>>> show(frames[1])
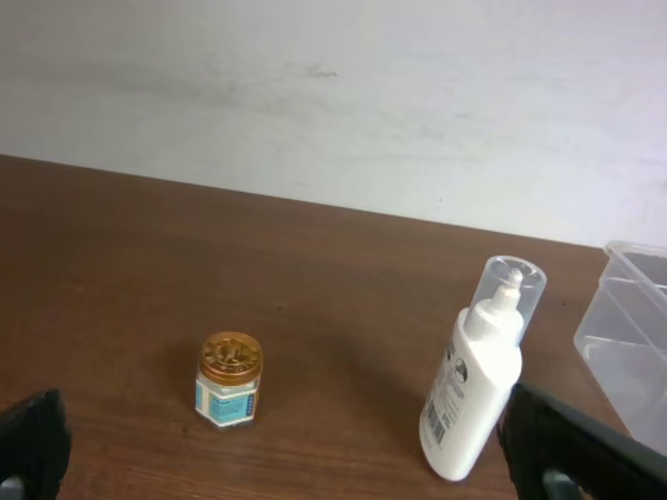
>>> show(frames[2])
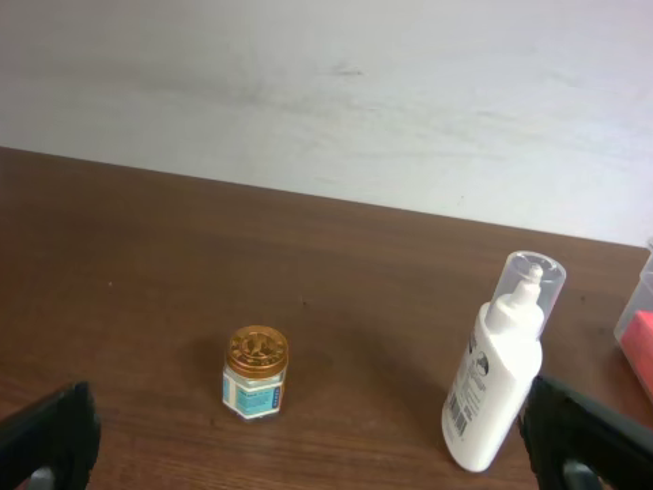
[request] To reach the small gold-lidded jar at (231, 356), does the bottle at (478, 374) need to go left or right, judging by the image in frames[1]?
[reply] Left
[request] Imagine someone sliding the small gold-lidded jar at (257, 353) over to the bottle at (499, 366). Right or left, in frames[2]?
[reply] Right
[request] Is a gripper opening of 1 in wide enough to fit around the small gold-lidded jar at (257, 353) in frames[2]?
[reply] No
